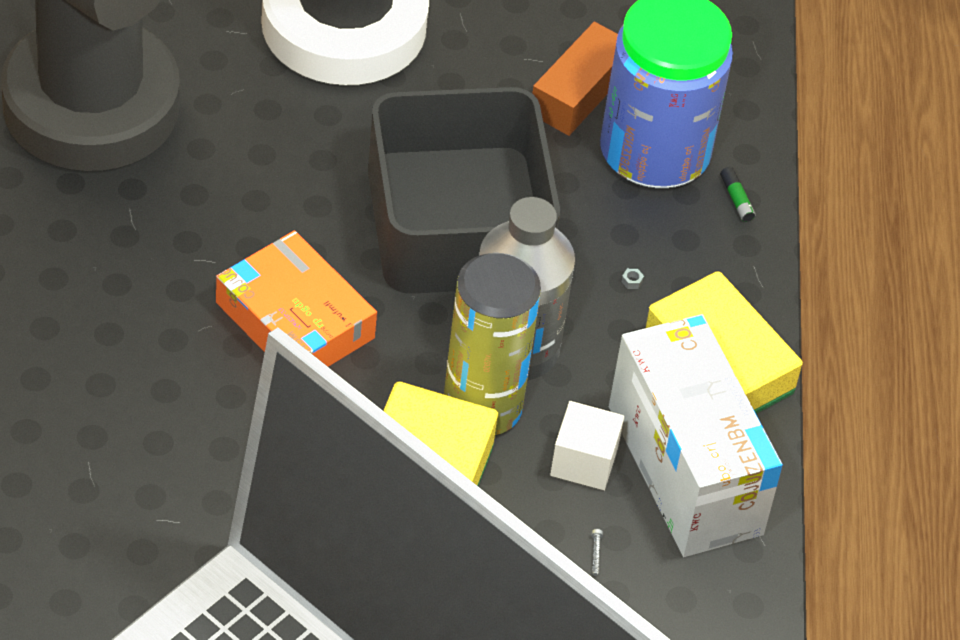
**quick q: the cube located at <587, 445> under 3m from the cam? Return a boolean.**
true

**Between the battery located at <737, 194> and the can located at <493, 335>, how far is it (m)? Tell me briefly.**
About 0.30m.

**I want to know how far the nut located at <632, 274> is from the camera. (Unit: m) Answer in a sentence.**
The nut located at <632, 274> sits about 2.13m away.

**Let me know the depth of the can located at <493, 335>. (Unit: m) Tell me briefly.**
1.95m from the camera.

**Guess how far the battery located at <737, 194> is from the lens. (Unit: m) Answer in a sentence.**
That's 2.17m.

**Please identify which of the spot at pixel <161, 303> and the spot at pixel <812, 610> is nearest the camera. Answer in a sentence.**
The closer one is the spot at pixel <161, 303>.

